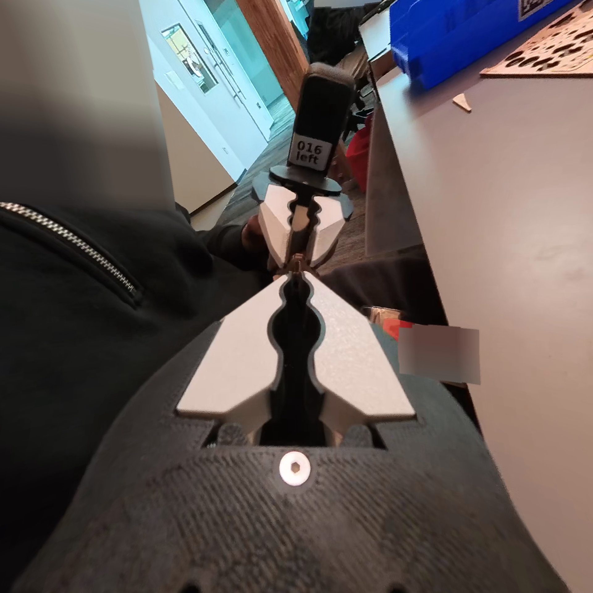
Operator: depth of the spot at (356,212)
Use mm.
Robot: 1620
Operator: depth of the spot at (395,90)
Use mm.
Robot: 472
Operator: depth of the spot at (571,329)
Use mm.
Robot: 122
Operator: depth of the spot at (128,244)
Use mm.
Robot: 201
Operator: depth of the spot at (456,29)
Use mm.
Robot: 330
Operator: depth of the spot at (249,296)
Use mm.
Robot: 261
